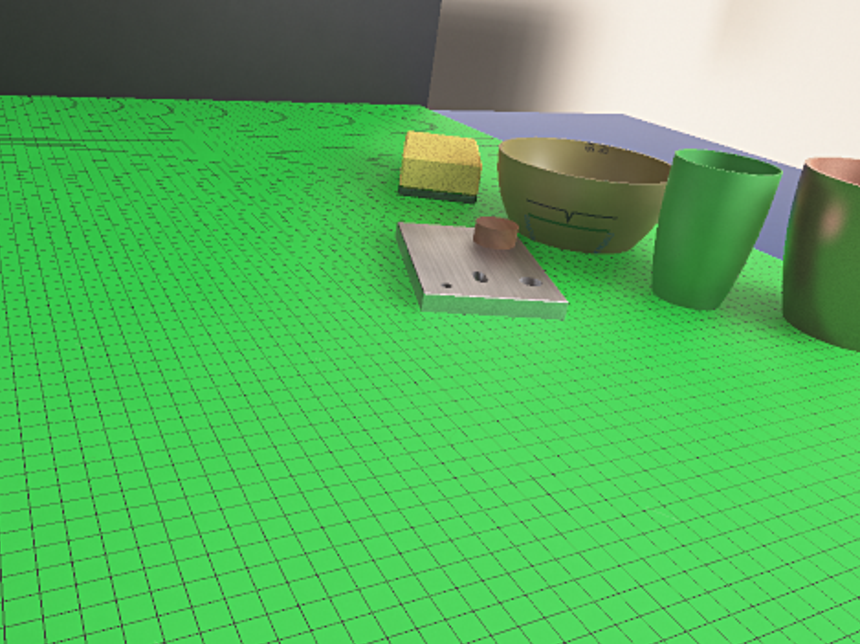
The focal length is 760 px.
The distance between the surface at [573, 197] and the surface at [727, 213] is 9.8 centimeters.
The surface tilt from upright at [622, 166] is 9 degrees.
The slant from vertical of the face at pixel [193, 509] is 90 degrees.
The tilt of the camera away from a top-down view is 65 degrees.
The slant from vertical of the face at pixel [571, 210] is 16 degrees.
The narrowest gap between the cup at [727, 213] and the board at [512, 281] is 6.6 centimeters.
